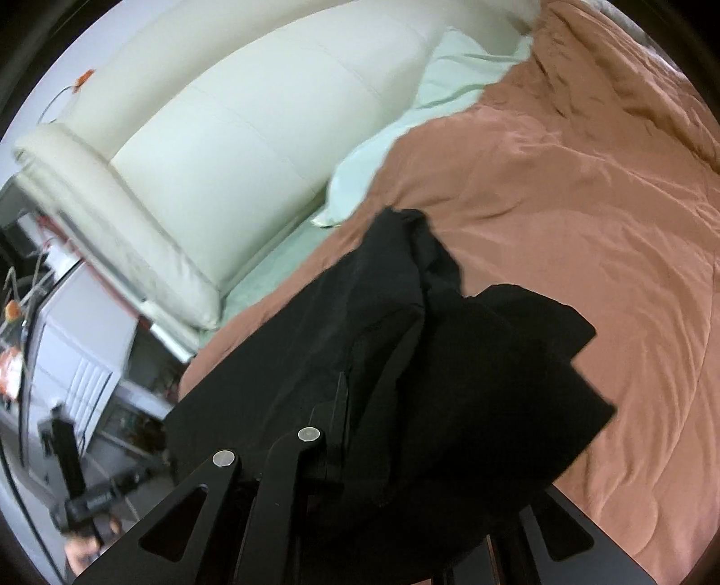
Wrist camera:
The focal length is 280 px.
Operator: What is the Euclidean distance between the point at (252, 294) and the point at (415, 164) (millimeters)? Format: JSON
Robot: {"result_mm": 330}
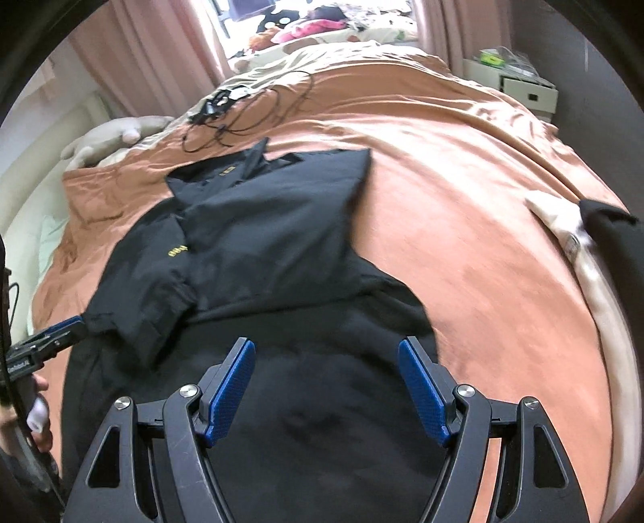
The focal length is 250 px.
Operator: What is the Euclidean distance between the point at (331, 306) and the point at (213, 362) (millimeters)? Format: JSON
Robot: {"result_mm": 118}
